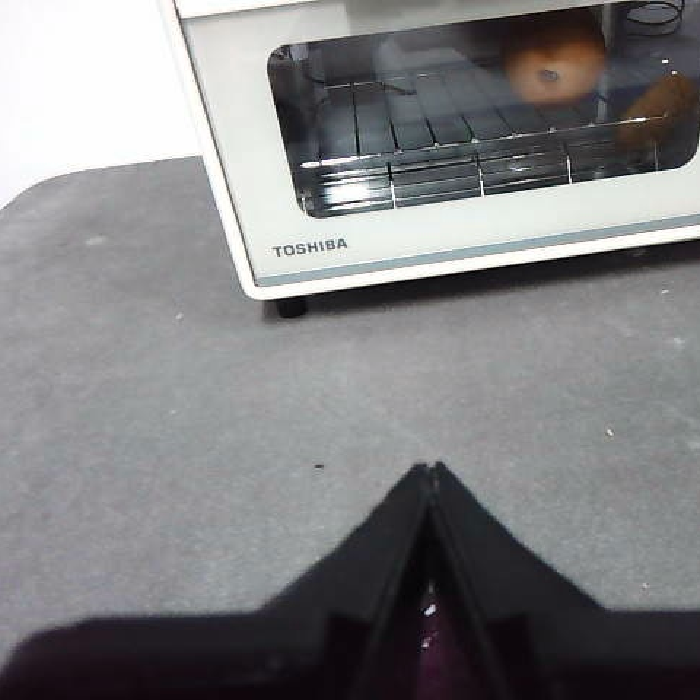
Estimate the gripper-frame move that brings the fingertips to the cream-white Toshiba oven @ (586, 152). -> Right 86 mm, up 46 mm, forward 275 mm.
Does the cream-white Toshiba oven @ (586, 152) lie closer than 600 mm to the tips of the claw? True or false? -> True.
